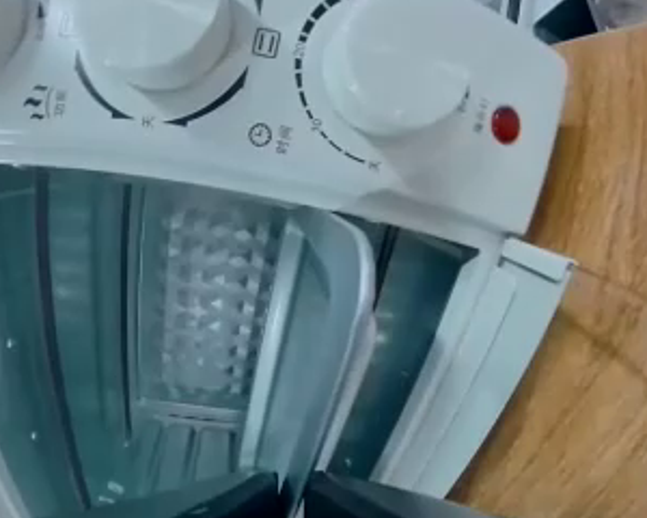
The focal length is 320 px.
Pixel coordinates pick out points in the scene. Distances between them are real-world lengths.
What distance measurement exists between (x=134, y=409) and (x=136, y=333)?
0.347 ft

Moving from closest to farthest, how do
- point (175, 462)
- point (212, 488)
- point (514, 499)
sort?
point (212, 488) < point (514, 499) < point (175, 462)

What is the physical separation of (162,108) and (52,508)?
0.274m

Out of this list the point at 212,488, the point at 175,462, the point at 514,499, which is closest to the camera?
the point at 212,488

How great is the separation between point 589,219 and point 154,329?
399 millimetres

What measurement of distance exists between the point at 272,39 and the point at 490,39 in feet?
0.222

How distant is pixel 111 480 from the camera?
24.5cm

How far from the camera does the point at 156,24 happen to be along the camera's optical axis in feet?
0.211

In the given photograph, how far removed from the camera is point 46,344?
0.492ft

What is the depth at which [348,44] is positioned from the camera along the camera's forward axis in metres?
0.077

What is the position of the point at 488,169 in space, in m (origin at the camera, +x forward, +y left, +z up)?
(0.104, -0.055, 0.031)

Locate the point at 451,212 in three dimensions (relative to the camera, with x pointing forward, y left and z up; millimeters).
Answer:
(108, -43, 16)

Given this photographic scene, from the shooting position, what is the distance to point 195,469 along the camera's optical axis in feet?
0.999

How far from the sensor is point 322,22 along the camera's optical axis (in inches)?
3.20

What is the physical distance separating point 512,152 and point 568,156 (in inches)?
1.72

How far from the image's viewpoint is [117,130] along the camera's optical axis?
0.255 ft

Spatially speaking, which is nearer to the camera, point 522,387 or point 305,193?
point 305,193

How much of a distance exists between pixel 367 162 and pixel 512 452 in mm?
128

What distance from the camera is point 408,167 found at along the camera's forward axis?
0.099 m

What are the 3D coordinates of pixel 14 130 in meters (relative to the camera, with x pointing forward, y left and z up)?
(0.070, 0.088, 0.041)

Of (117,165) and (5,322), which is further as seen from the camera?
(5,322)

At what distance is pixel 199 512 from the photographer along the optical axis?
61 millimetres

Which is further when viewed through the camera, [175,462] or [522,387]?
[175,462]
